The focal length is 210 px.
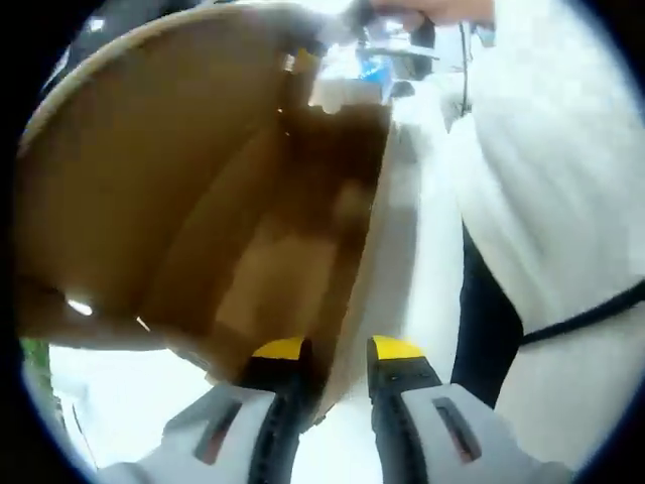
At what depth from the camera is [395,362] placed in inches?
3.17

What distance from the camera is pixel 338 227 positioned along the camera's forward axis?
0.768ft

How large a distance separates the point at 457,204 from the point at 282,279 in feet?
0.726

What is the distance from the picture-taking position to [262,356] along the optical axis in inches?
3.41

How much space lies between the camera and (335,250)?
0.220 meters

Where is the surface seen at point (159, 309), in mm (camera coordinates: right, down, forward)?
(-139, 51, 122)

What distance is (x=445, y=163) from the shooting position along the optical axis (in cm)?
27.0

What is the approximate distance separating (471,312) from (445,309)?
0.089ft

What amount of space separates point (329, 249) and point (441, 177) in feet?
0.602

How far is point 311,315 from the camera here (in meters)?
0.187

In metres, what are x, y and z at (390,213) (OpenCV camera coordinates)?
(0.065, -0.037, 0.237)

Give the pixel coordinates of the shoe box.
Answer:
(202, 192)

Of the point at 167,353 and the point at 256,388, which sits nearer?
the point at 256,388

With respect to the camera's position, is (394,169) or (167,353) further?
(394,169)

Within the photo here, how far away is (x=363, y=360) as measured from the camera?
0.527ft

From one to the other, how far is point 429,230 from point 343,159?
0.153 m

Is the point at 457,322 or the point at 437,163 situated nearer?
the point at 457,322

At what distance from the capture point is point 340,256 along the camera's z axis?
21.5cm
